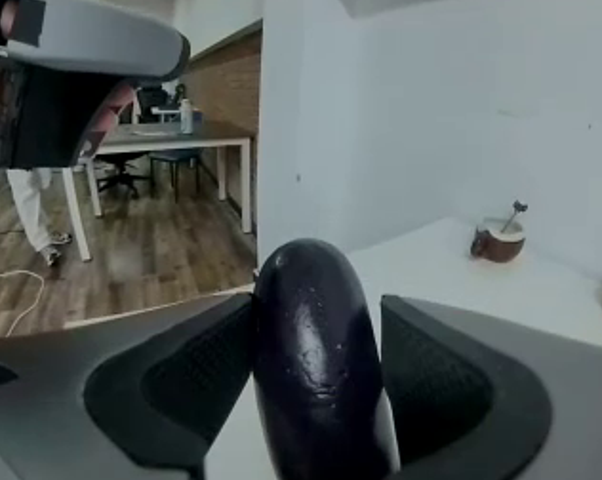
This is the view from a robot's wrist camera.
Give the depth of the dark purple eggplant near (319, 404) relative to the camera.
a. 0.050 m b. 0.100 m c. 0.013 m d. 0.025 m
b. 0.100 m
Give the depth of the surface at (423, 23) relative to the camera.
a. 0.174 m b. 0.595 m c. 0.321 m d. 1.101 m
b. 0.595 m
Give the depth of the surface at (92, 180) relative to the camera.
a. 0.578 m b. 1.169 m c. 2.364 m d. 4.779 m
c. 2.364 m
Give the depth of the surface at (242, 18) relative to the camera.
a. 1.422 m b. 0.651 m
a. 1.422 m
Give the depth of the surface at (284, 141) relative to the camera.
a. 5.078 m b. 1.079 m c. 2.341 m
b. 1.079 m
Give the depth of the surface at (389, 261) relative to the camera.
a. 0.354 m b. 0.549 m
b. 0.549 m
